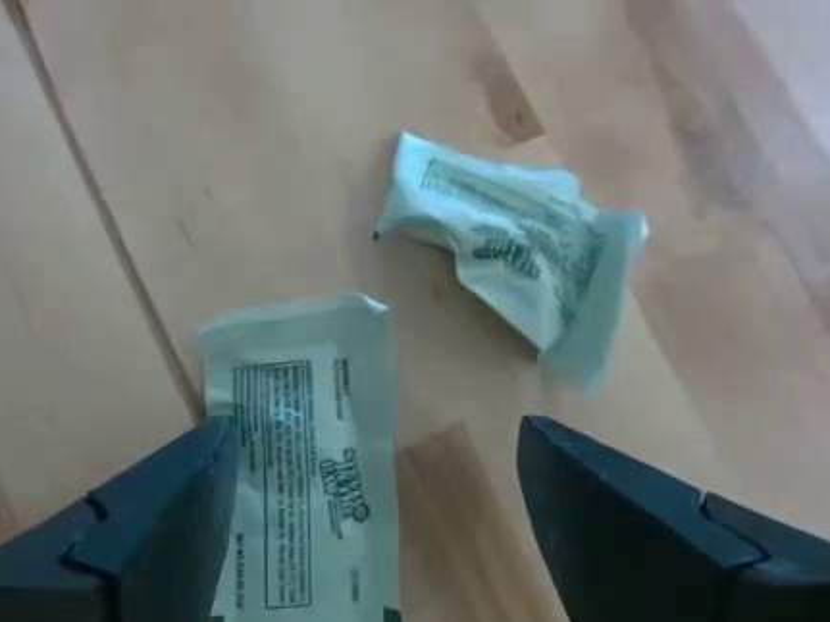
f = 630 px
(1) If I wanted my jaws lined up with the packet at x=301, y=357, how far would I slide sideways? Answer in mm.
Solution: 16 millimetres to the left.
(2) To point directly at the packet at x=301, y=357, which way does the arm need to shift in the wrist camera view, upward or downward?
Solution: Up.
